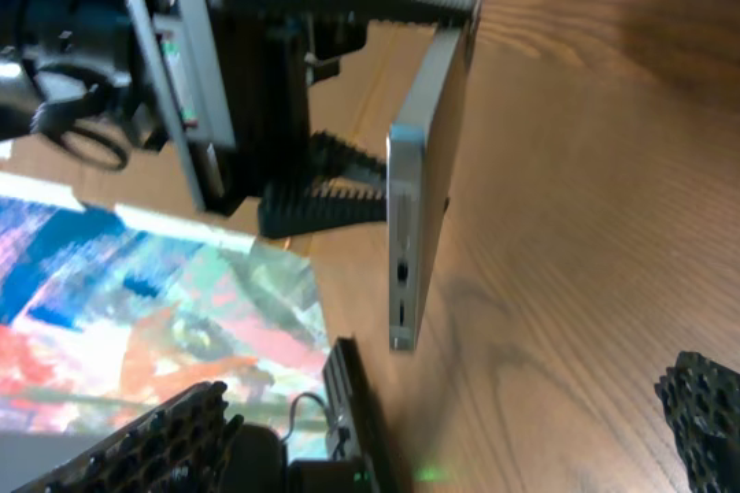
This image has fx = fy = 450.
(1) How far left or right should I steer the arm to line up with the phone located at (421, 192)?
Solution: left 0.2 centimeters
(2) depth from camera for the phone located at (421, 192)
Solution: 10.3 centimeters
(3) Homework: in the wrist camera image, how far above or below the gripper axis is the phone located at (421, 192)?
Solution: up 3.9 centimeters
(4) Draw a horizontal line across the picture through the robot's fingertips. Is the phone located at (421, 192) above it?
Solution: yes
